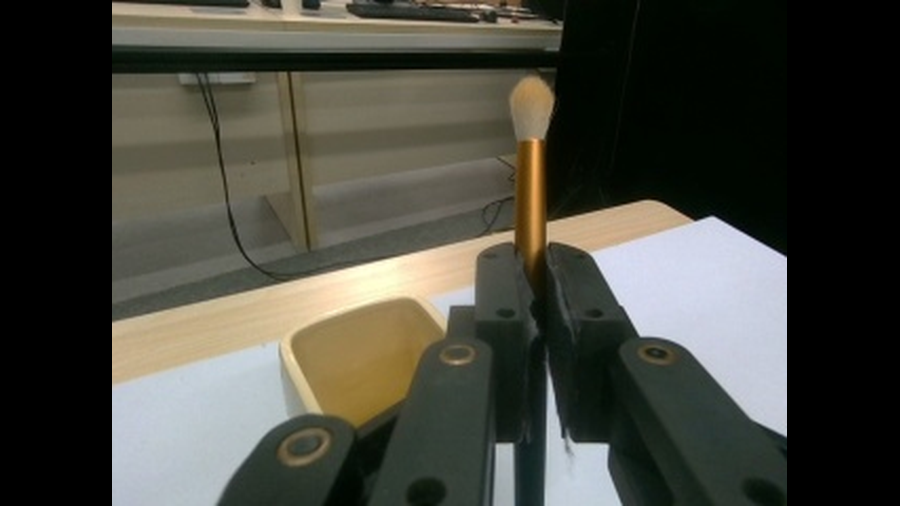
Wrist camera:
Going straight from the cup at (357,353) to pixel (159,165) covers 1.23 m.
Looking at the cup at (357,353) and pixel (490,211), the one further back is pixel (490,211).
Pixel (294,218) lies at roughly 1.57 m from the camera.
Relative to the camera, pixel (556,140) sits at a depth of 1.45 m.
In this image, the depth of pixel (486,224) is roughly 1.91 m.
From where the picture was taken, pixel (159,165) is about 1.24 m away.
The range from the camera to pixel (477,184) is 2.03 m.
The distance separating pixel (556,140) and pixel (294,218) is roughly 0.90 m.
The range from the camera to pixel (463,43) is 1.45 m.
